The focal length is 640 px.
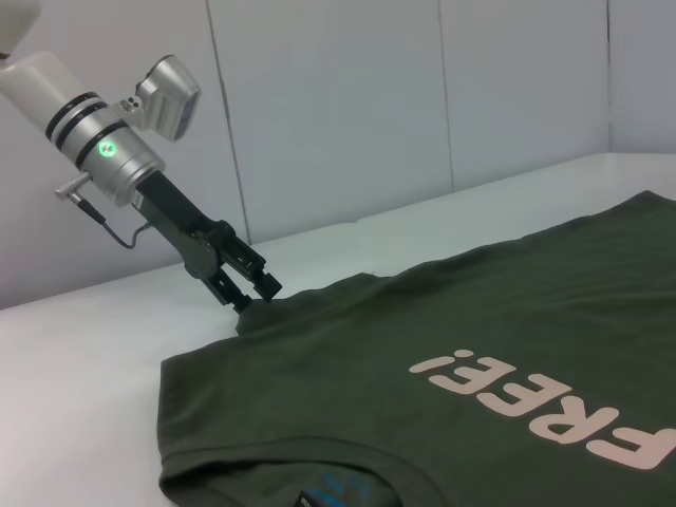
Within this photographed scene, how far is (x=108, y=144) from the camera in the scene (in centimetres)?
56.1

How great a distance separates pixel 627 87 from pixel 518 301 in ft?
2.782

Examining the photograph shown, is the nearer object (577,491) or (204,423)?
(577,491)

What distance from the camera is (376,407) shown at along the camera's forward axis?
40.3 cm

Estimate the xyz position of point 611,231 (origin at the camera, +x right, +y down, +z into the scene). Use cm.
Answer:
(29.9, -2.7, 72.5)

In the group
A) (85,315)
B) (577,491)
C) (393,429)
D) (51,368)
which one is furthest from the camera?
(85,315)

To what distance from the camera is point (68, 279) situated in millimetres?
828

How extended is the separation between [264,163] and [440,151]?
1.069 ft

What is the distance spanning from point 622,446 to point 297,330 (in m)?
0.280

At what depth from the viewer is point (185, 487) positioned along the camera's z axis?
0.349 metres

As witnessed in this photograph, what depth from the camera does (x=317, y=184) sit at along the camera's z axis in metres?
0.986

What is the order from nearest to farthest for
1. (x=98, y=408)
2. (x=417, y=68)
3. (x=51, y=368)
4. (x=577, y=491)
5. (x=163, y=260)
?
(x=577, y=491) < (x=98, y=408) < (x=51, y=368) < (x=163, y=260) < (x=417, y=68)

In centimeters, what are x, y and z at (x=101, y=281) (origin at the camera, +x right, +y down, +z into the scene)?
(-31.9, 3.4, 84.7)

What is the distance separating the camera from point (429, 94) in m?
1.062

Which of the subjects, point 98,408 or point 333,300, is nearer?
point 98,408

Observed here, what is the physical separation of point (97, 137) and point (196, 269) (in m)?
0.142

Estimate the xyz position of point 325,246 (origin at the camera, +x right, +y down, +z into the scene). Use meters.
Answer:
(-0.025, -0.012, 0.852)

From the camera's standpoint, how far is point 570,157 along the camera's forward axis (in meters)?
1.248

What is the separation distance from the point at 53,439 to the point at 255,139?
57.4cm

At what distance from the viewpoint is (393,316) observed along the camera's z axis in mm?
548

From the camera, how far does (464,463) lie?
1.092ft

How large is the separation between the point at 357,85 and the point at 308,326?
55.4 cm
